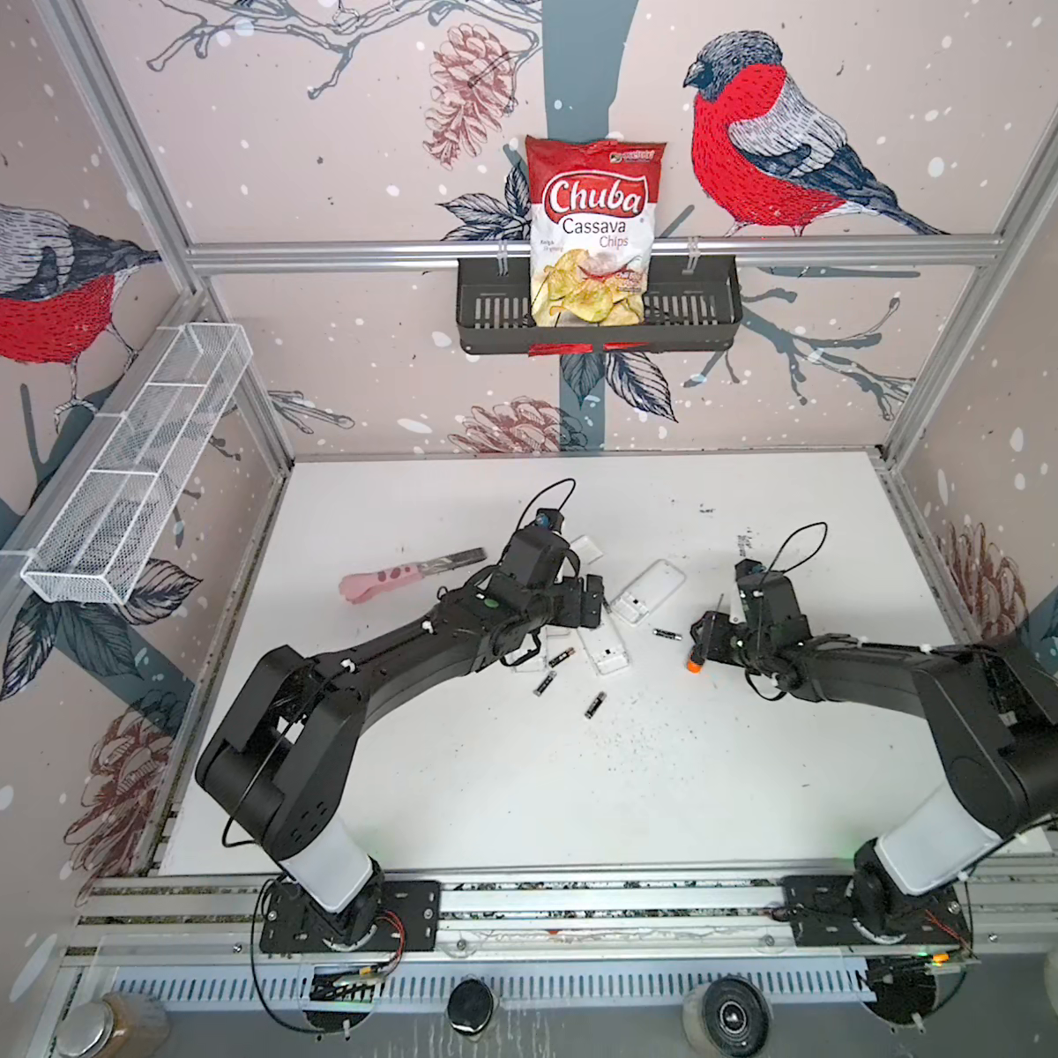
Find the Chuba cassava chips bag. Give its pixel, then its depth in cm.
(591, 248), 86.2 cm
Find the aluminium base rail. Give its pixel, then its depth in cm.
(149, 916), 75.9 cm
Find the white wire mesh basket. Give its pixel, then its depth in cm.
(136, 460), 80.0 cm
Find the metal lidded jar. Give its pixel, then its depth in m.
(114, 1024), 0.608 m
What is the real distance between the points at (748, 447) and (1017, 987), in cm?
87.8
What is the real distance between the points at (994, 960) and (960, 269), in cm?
93.1
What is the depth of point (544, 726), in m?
0.909
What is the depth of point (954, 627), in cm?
101.7
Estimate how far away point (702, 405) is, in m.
1.204
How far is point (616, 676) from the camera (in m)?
0.940
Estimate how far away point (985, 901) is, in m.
0.764
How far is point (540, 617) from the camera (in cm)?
74.7
